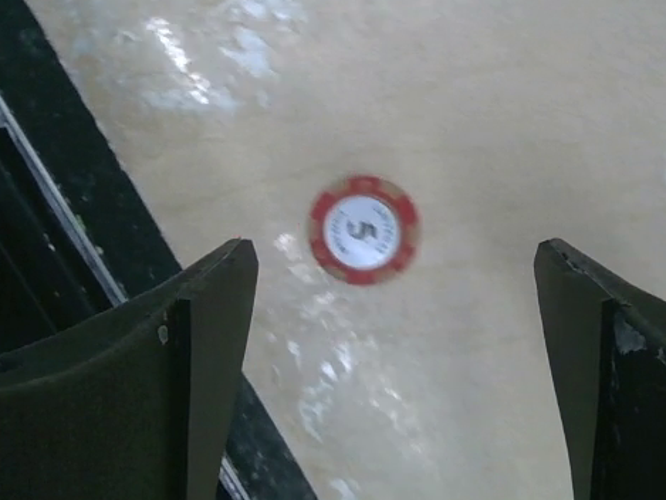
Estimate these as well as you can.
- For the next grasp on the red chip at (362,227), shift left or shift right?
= left
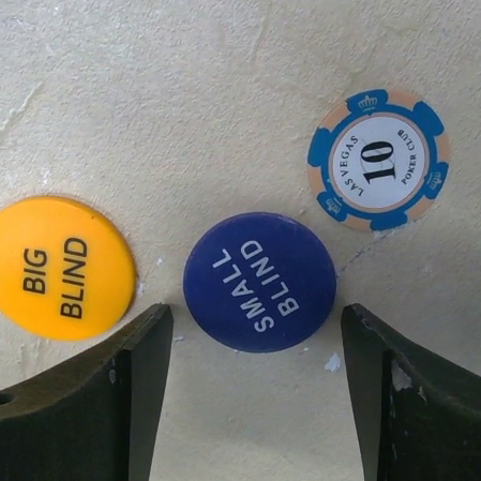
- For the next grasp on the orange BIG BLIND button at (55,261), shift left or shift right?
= left
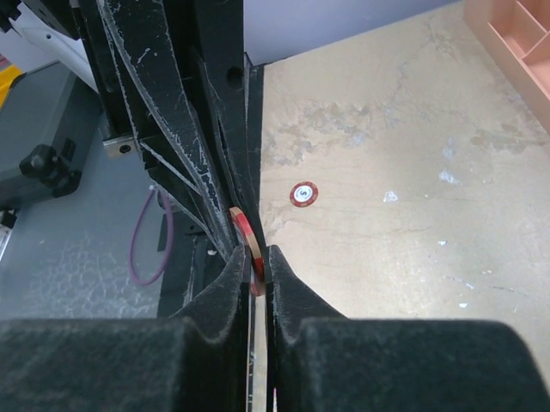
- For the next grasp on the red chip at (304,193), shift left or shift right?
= right
